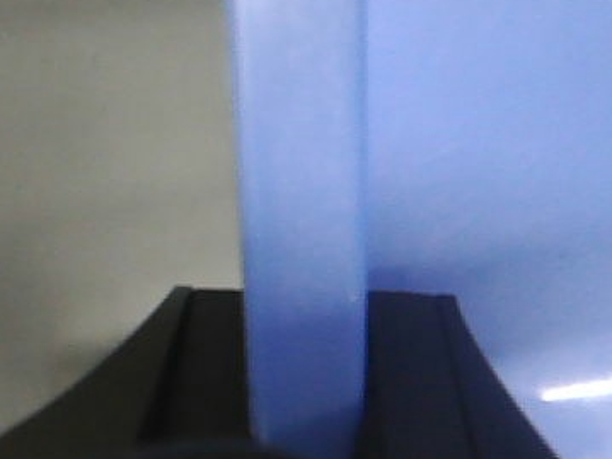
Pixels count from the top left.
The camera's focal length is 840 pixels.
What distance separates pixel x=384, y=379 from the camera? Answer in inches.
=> Roughly 3.6 in.
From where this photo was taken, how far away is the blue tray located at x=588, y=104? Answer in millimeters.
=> Estimated at 125 mm.
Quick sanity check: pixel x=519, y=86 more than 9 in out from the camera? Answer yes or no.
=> no
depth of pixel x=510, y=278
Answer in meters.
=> Approximately 0.135 m.
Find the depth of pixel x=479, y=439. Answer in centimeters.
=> Pixel x=479, y=439 sits about 8.3 cm away.
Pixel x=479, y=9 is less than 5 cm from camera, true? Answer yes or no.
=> no
